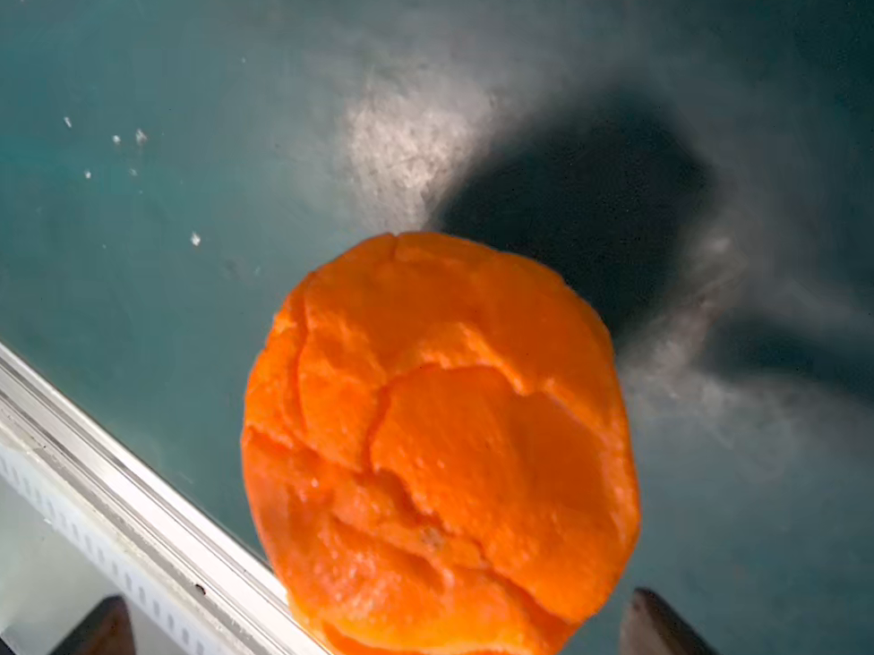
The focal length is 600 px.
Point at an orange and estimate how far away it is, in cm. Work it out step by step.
Position in the image: (436, 430)
Edges: (245, 486), (627, 428)
Size in pixels = sqrt((627 - 245)^2 + (486 - 428)^2) = 386 px
True size: about 5.8 cm
Distance = focal length * true size / size in pixels = 600 * 5.8 / 386 = 9.0 cm
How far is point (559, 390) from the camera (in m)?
0.081
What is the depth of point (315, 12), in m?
0.129
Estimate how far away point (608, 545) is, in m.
0.082
